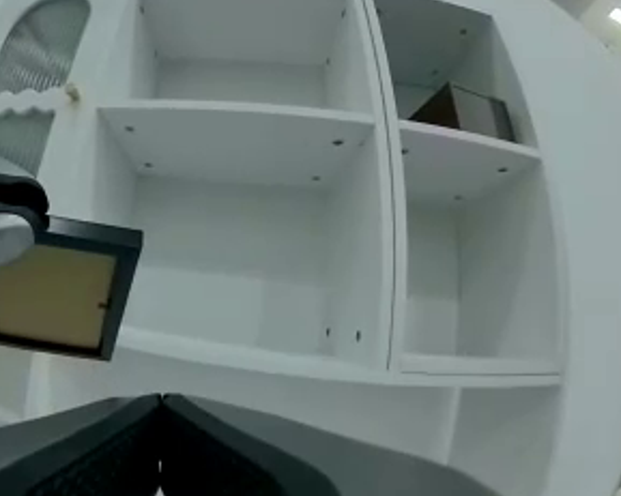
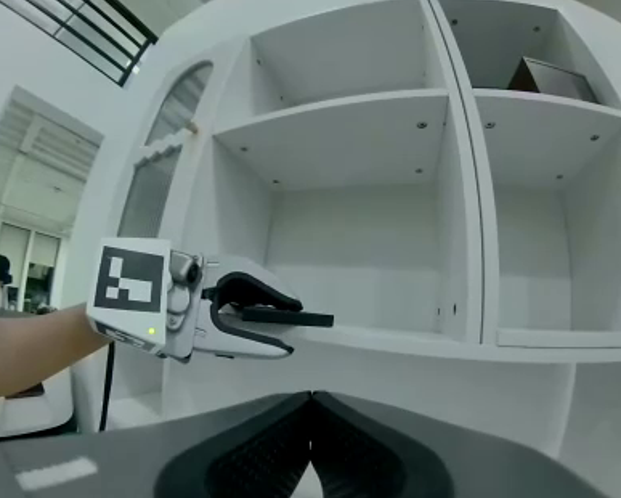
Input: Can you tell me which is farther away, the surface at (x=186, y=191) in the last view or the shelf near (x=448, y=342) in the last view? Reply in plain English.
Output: The surface at (x=186, y=191) in the last view, it's more distant.
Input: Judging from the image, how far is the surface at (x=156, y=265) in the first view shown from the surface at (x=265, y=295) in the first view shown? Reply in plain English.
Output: The distance is about 22.0 cm.
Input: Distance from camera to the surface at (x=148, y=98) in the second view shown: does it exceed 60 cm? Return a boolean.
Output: true
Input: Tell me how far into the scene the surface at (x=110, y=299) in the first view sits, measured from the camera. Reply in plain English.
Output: Estimated at 17.3 cm.
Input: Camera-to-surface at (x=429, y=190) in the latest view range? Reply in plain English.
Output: 49.5 cm or so.
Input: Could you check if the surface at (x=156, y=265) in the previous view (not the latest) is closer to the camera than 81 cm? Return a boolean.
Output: true
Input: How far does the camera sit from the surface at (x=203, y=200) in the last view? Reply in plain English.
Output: Roughly 41.3 cm.
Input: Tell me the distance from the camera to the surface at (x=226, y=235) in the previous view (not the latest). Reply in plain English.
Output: Looks like 62.2 cm.
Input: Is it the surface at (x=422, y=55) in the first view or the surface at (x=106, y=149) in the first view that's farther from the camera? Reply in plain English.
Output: Looks like the surface at (x=422, y=55) in the first view.
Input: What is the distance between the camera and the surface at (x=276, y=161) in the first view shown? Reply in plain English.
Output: Maybe 56.7 cm.
